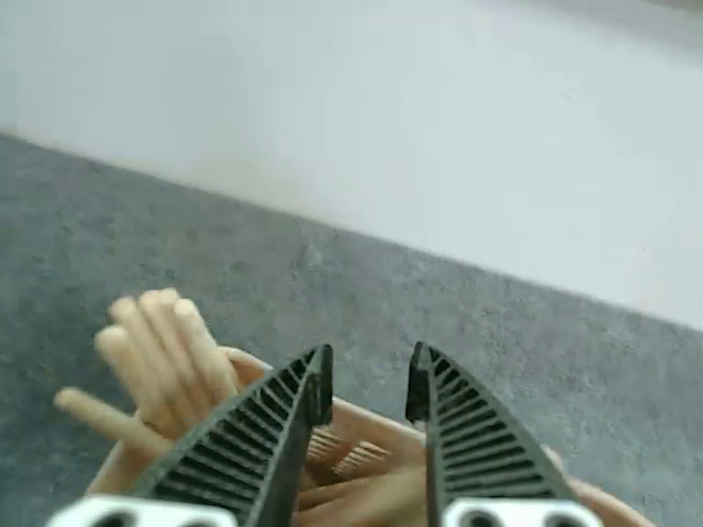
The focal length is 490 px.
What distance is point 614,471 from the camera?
1.094 feet

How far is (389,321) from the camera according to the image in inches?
14.97

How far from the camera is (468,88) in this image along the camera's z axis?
1.063 ft

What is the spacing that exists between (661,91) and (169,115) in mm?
339

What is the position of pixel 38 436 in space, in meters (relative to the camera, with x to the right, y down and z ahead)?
(-0.182, 0.096, 0.277)

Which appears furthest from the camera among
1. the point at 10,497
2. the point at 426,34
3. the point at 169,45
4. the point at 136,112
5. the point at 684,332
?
the point at 684,332

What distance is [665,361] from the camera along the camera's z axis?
0.408m

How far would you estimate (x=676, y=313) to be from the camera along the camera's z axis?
1.431 ft

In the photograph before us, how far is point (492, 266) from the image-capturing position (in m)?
0.435

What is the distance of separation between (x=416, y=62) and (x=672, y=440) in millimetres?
322

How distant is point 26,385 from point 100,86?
0.719ft

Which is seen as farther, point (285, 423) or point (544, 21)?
point (544, 21)

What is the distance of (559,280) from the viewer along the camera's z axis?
1.423 ft

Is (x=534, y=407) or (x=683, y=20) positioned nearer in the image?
(x=683, y=20)

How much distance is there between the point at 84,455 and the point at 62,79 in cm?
27.2

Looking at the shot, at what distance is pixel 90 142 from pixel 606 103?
1.286ft

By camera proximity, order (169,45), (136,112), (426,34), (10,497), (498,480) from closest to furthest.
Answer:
(498,480) < (10,497) < (426,34) < (169,45) < (136,112)

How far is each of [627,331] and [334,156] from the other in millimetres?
287

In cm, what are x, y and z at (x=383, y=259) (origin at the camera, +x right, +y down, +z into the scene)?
(1.7, -0.4, 42.3)

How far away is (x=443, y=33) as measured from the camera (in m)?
0.301

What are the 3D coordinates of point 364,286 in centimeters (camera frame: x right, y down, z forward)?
(0.0, 1.7, 39.9)

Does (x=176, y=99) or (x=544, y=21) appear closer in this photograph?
(x=544, y=21)

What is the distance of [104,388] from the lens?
0.303 m
